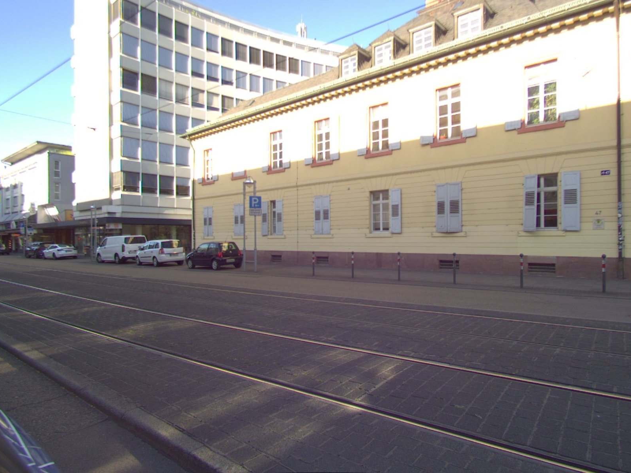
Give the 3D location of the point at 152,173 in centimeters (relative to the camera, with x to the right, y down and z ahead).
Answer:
(-1629, -612, 3995)

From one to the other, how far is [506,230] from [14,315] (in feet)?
49.5

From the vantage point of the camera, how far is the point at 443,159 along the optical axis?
54.3ft

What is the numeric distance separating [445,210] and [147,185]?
3686 cm

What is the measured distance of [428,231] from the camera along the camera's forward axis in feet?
55.8

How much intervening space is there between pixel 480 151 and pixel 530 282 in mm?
5610

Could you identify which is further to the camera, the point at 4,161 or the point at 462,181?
the point at 4,161

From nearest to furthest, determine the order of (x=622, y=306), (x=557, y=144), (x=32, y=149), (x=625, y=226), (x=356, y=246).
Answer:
1. (x=622, y=306)
2. (x=625, y=226)
3. (x=557, y=144)
4. (x=356, y=246)
5. (x=32, y=149)

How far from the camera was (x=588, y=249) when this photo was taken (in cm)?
1319

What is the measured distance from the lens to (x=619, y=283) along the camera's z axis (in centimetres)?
1174

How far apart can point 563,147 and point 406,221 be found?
664cm

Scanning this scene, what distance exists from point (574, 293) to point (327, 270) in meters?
10.5

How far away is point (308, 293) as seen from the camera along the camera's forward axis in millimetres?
11272

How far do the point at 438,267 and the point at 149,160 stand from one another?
3306 centimetres

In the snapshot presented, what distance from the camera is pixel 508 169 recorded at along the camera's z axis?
48.7ft

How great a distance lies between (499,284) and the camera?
40.7 feet

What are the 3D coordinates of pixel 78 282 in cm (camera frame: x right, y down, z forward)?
(-880, 165, 1490)

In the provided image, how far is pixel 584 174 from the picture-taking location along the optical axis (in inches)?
522

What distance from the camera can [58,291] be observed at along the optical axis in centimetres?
1199

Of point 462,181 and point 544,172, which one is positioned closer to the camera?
point 544,172

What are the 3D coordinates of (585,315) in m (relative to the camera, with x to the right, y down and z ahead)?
(5.07, 1.44, 7.25)

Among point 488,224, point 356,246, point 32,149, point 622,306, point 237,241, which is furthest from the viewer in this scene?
point 32,149

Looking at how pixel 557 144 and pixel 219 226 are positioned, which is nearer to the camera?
pixel 557 144
